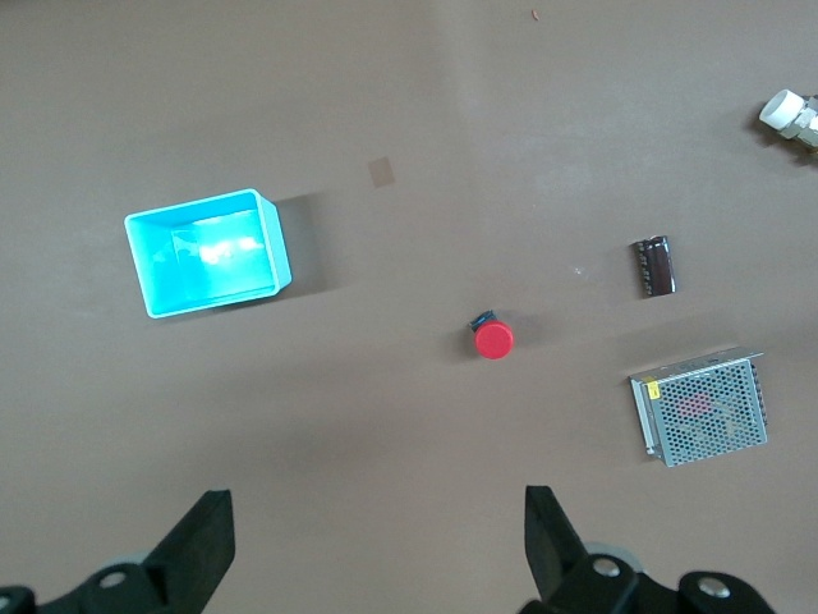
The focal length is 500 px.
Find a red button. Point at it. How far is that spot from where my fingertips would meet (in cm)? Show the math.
Where the fingertips would meet: at (381, 500), depth ~ 16.4 cm
Red button: at (495, 338), depth ~ 49.3 cm
Forward = object depth - fingertip depth = 49.3 - 16.4 = 32.9 cm
Right of the fingertips ~ 9.2 cm
Down from the fingertips ~ -3.7 cm
Straight-line distance = sqrt(forward**2 + right**2 + down**2) = sqrt(32.9**2 + 9.2**2 + (-3.7)**2) = 34.4 cm
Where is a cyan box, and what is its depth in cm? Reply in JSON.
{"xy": [206, 253], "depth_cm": 57.3}
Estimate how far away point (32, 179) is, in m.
0.574
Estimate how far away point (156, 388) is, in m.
0.597
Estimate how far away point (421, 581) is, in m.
0.610
